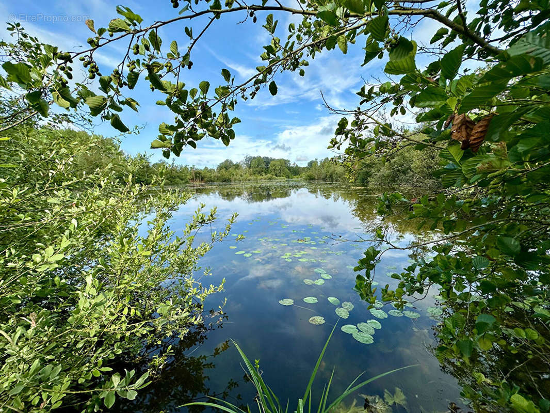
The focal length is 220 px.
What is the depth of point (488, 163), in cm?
50.1
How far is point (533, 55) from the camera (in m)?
0.322
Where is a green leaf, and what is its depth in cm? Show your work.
Pixel: (513, 68)
Opposite edges: (480, 79), (542, 60)
Apparent size = √((542 − 480)² + (79 − 60)²) = 65 px
True size ≈ 9.5 cm
Distance from the camera = focal length × true size / apparent size = 220 × 9.5 / 65 = 32.2 cm
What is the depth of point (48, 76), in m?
0.503
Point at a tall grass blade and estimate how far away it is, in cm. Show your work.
Pixel: (318, 364)
Opposite edges: (303, 399), (336, 321)
Apparent size = √((336 − 303)² + (399 − 321)²) = 85 px
True size ≈ 32.0 cm
Distance from the camera = focal length × true size / apparent size = 220 × 32.0 / 85 = 82.8 cm
